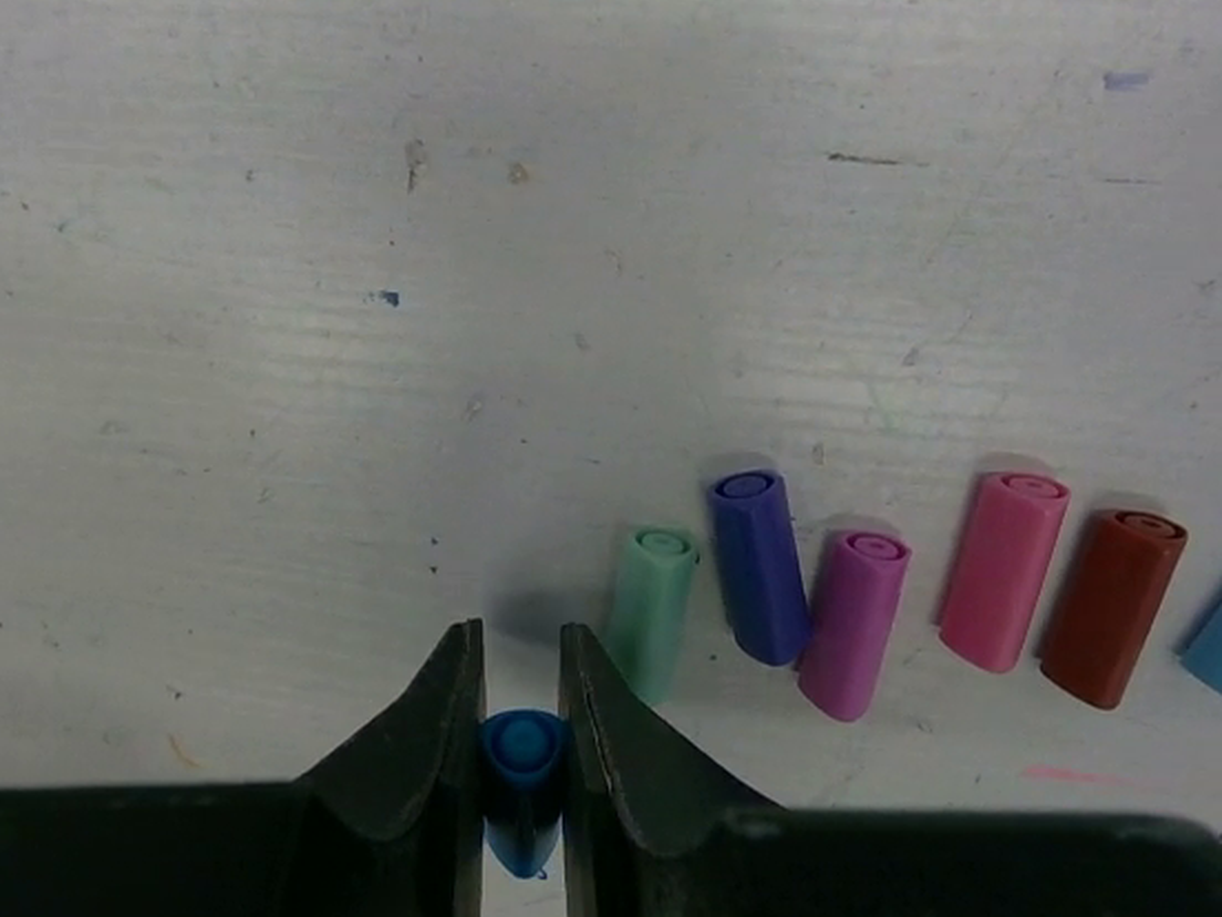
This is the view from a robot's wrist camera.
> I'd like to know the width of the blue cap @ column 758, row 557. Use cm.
1.3 cm
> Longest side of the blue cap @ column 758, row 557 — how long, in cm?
3.1 cm
